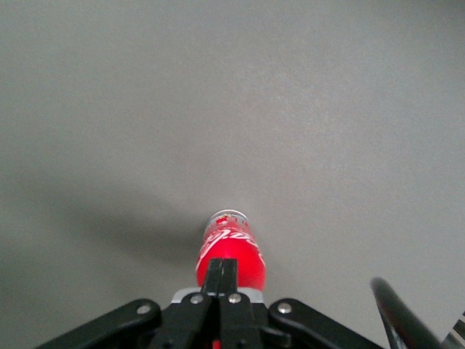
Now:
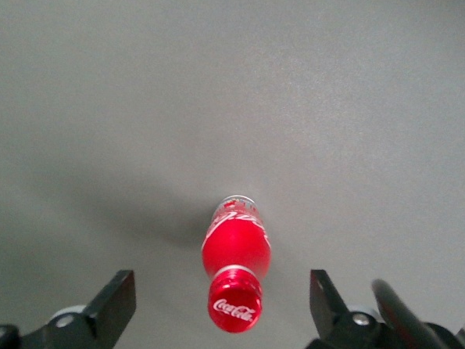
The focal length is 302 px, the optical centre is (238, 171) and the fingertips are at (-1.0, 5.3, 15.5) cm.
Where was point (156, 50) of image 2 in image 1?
[146, 64]
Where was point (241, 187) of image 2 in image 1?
[232, 201]
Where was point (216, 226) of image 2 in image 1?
[210, 246]
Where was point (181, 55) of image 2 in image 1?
[170, 71]
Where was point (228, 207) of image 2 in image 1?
[220, 224]
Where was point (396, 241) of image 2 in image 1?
[384, 250]
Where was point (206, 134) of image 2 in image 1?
[197, 149]
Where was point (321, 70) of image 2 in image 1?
[308, 84]
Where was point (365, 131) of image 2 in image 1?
[352, 144]
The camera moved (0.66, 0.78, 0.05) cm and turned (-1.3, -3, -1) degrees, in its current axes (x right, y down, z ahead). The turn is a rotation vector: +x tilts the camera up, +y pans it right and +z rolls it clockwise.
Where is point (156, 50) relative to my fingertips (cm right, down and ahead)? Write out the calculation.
In image 1: (146, 64)
Lens distortion: small
With the camera's turn undone = (146, 64) rotated by (1.3, 3, 1) degrees = (164, 56)
Disparity in x = 164 − 156 = 8 px, too small to triangulate
Estimated depth ≈ 30.7 cm
Right of the camera = (x − centre x) × depth ÷ focal length = (156 − 238) × 30.7 ÷ 302 = -8.3 cm
Down from the camera = (y − centre y) × depth ÷ focal length = (50 − 171) × 30.7 ÷ 302 = -12.3 cm
Offset = (right, down, depth) − fingertips = (-8.3, -12.3, 30.7) − (-1.0, 5.3, 15.5) = (-7.3, -17.6, 15.2) cm
If I closed now, would that point be between the fingertips? no
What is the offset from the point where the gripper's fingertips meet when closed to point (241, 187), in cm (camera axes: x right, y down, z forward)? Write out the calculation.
In image 1: (232, 201)
Lens distortion: small
With the camera's turn undone = (232, 201) rotated by (1.3, 3, 1) degrees = (247, 194)
Disparity in y = 194 − 187 = 7 px, too small to triangulate
Estimated depth ≈ 32.1 cm
Right of the camera = (x − centre x) × depth ÷ focal length = (241 − 238) × 32.1 ÷ 302 = 0.3 cm
Down from the camera = (y − centre y) × depth ÷ focal length = (187 − 171) × 32.1 ÷ 302 = 1.7 cm
Offset = (right, down, depth) − fingertips = (0.3, 1.7, 32.1) − (-1.0, 5.3, 15.5) = (1.3, -3.6, 16.6) cm
If I closed now, would that point be between the fingertips? no
